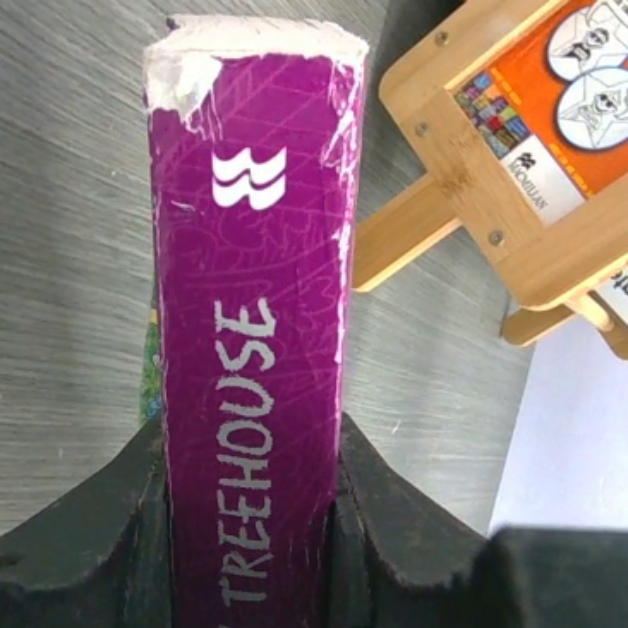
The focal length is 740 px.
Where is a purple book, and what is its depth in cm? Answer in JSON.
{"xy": [253, 81], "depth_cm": 7.5}
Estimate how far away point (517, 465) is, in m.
0.80
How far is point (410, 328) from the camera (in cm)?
50.3
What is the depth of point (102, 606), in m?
0.06
